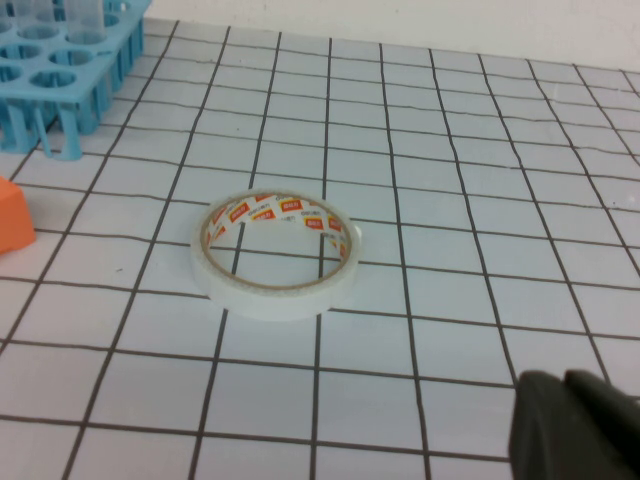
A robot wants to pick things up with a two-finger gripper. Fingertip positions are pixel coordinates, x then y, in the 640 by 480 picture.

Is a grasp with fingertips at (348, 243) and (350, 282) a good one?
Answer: No

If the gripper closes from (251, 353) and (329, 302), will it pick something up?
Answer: No

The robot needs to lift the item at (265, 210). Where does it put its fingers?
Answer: [[320, 259], [377, 265]]

